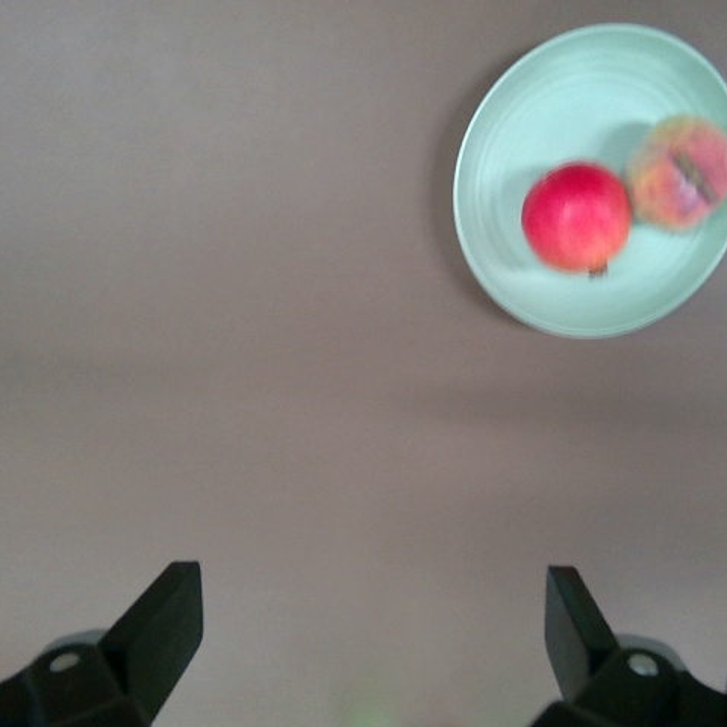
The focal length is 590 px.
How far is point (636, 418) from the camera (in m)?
0.529
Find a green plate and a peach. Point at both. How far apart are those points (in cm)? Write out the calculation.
Green plate: at (586, 94), depth ≈ 43.9 cm
Peach: at (680, 174), depth ≈ 40.4 cm
Offset across the image ≈ 9.1 cm
Depth offset = 43.9 − 40.4 = 3.5 cm
Distance = √(offset across the image² + depth offset²) = √(9.1² + 3.5²) = 9.7 cm
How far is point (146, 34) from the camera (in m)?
0.422
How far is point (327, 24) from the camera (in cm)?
42.4
